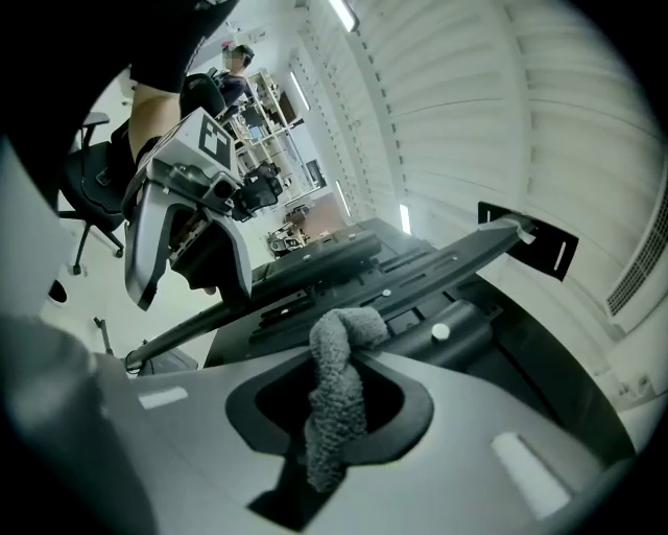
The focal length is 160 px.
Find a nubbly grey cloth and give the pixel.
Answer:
[337,393]

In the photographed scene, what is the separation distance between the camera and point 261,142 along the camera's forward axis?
3.55 meters

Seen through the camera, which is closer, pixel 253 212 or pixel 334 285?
pixel 334 285

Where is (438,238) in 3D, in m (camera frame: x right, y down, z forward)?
(1.495, -0.434, 2.026)

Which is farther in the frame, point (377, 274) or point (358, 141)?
point (358, 141)

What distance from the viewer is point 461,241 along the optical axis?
22.9cm

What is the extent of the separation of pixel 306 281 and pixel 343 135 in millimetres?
3952

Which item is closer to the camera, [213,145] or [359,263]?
[213,145]

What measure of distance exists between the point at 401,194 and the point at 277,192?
6.758 feet

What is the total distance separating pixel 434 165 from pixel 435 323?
211.2 cm

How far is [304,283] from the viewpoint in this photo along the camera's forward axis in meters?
0.28

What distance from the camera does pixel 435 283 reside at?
192 mm

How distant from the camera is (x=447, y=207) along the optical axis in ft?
5.26

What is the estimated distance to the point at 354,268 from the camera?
0.950ft

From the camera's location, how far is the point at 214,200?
13.5 cm

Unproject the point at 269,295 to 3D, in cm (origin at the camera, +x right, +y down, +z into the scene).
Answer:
(-11.6, 4.7, 27.1)

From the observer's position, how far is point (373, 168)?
2892 millimetres

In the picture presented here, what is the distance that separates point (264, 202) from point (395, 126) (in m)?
2.28
